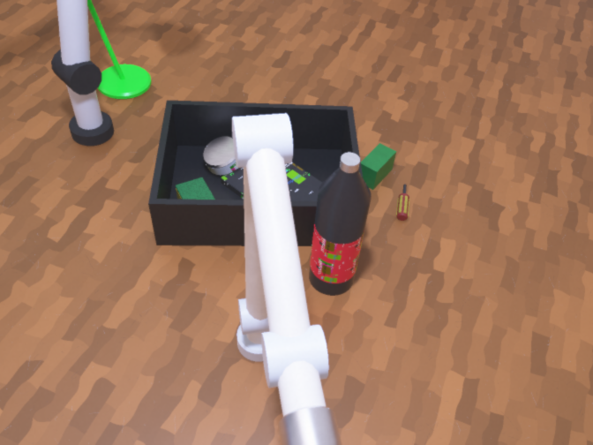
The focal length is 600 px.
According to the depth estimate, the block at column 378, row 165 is one hundred twenty-nine centimetres from the camera.
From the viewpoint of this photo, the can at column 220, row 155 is one hundred twenty-nine centimetres away.
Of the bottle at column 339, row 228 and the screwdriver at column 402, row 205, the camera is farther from the screwdriver.
